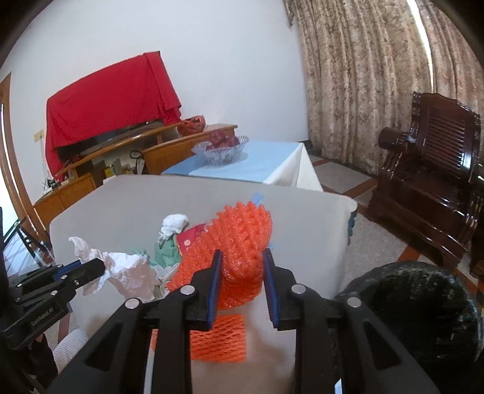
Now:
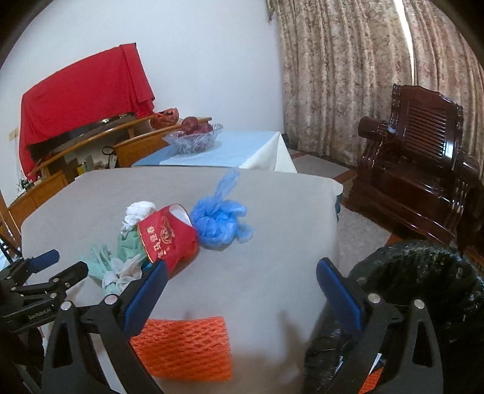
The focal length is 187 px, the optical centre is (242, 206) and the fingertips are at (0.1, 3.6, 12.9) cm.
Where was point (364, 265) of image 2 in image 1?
[359, 282]
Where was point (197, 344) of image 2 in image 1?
[222, 334]
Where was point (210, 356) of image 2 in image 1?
[230, 343]
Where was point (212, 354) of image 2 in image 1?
[232, 341]
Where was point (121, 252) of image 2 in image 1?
[159, 259]
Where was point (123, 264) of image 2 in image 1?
[164, 271]
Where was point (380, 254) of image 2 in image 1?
[374, 273]
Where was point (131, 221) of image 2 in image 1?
[167, 231]
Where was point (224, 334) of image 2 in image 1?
[243, 327]
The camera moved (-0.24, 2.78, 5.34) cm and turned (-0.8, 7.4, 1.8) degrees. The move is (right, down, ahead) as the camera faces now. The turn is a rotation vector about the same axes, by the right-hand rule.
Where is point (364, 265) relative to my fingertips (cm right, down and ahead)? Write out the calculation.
Match in image 1: (359, 282)
Lens distortion: too large to triangulate
Depth ≈ 17.1 cm
Right of the camera ≈ 13.9 cm
Down from the camera ≈ 6.7 cm
From the fingertips = (right, down, depth) − fingertips = (13.9, 6.7, 17.1) − (0.1, 3.6, 12.9) = (13.8, 3.1, 4.2) cm
Between the fingers? no
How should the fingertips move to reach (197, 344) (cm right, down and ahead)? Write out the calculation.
Match in image 1: (222, 334)
Lens distortion: too large to triangulate
Depth ≈ 13.4 cm
Right of the camera ≈ -4.1 cm
Down from the camera ≈ 12.7 cm
From the fingertips = (right, down, depth) − fingertips = (-4.1, 12.7, 13.4) − (0.1, 3.6, 12.9) = (-4.2, 9.1, 0.5) cm
Between the fingers? no
